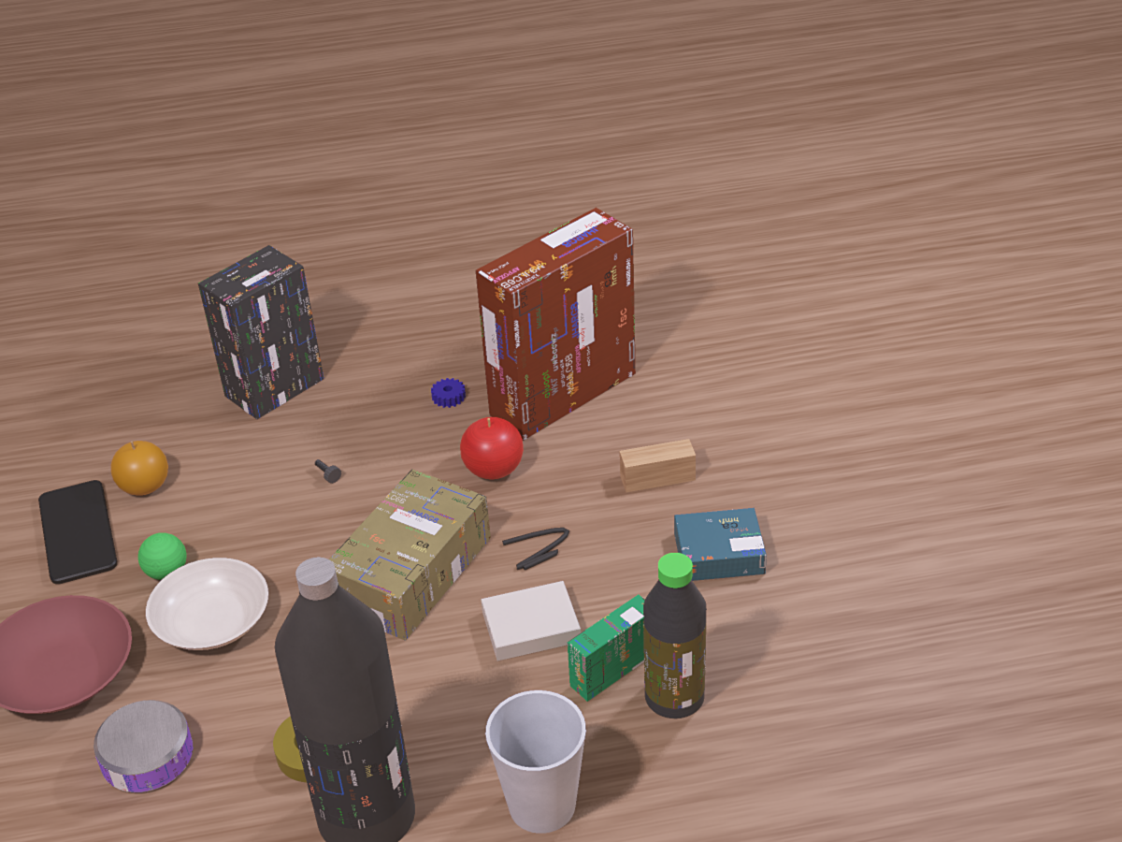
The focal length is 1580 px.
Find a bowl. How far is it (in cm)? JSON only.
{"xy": [61, 653], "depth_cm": 156.8}
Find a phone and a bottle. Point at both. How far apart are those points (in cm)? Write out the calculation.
Phone: at (77, 531), depth: about 169.3 cm
Bottle: at (344, 711), depth: about 125.4 cm
Difference across the image: about 36.3 cm
Depth difference = 169.3 - 125.4 = 43.9 cm
Straight-line distance = sqrt(difference across the image^2 + depth difference^2) = sqrt(36.3^2 + 43.9^2) = 57.0 cm
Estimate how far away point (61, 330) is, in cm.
198.0
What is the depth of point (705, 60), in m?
2.432
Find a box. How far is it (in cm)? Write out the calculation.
Pixel: (530, 620)
Edge pixels: (488, 630), (573, 610)
Size in pixels = sqrt((573 - 488)^2 + (630 - 610)^2) = 87 px
Physical size: about 8.5 cm
Distance = focal length * physical size / size in pixels = 1580 * 8.5 / 87 = 154.4 cm
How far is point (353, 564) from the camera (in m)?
1.562
